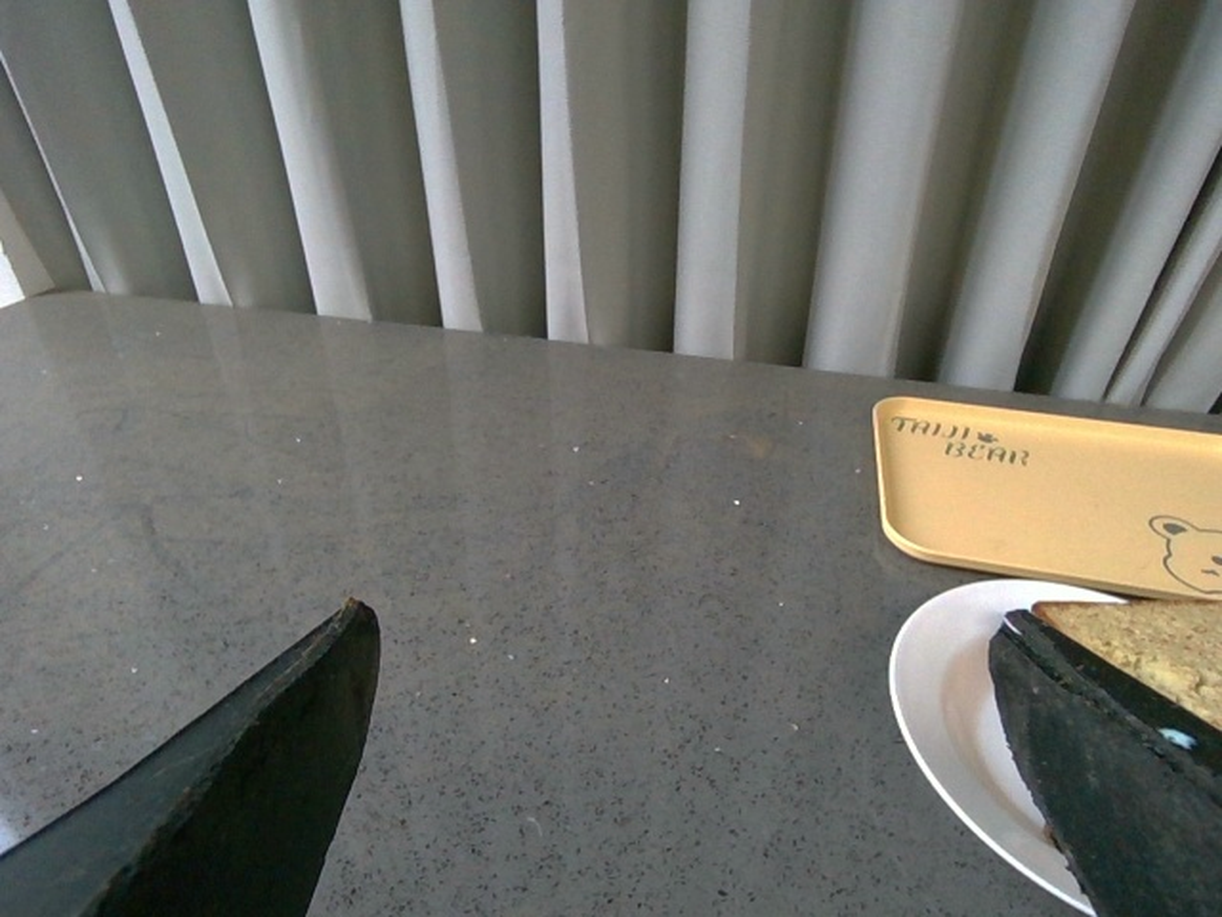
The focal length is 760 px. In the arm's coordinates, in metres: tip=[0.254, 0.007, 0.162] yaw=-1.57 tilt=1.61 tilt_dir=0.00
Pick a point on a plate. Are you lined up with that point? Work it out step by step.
Plate: pixel (944, 696)
Where the gripper would land, going straight down: below the image
Gap right in the image ≈ 0.162 m
Gap up in the image ≈ 0.198 m
Image right, in the arm's axes = (cos(yaw), sin(yaw)) = (cos(-1.57), sin(-1.57)) = (0.001, -1.000)
Image up, in the arm's axes = (-sin(yaw), cos(yaw)) = (1.000, 0.001)
Move = gap right × image right + gap up × image up = 0.162 × (0.001, -1.000) + 0.198 × (1.000, 0.001) = (0.198, -0.162) m
New position = tip + move = (0.254, 0.007) + (0.198, -0.162) = (0.452, -0.155) m
Length of the move = √(0.198² + (-0.162)²) = 0.256 m
Lined up (within 0.02 m)? 0.256 ≥ 0.02, so no
